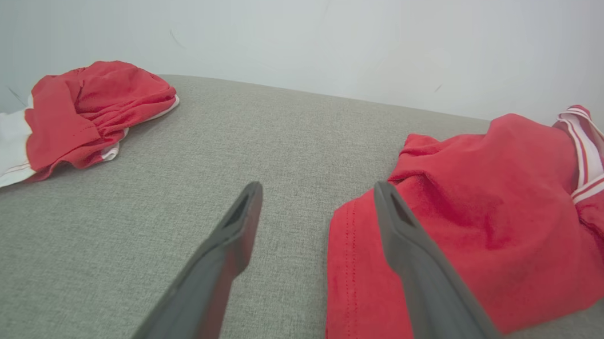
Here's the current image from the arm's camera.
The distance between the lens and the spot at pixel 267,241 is 21 centimetres.
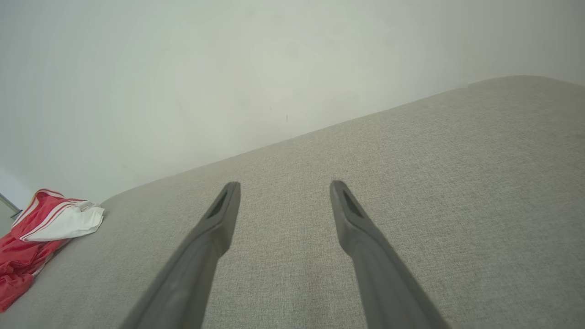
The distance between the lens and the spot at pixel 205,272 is 7 centimetres.
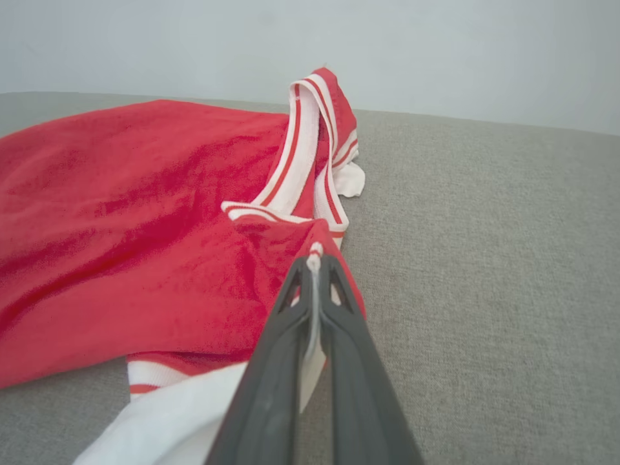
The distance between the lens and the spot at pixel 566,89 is 45 centimetres.
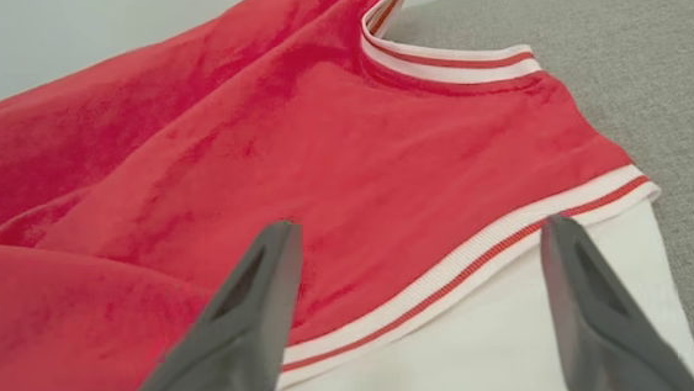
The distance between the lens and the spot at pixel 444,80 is 27 centimetres.
